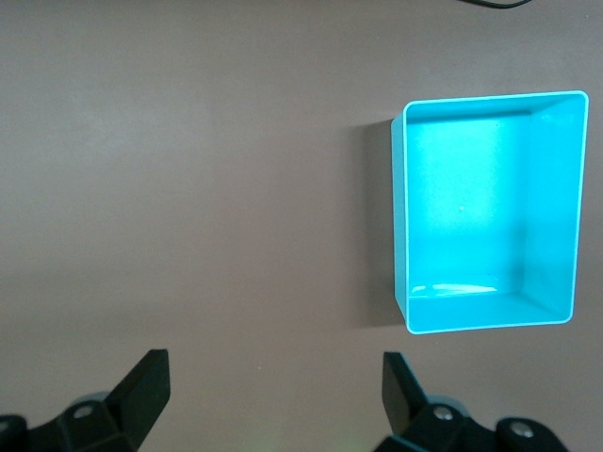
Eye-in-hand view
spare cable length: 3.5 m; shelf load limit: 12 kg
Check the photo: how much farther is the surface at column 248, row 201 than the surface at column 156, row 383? 0.450m
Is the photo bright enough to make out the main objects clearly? Yes, it's bright enough.
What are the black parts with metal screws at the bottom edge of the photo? They look like the fingers of the robot's gripper.
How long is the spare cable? 3.5 m
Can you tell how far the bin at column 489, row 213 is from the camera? 0.597m
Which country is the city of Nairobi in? Kenya
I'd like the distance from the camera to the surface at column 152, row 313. 0.619m
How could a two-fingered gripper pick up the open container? Pinch one of its side walls at the rim.
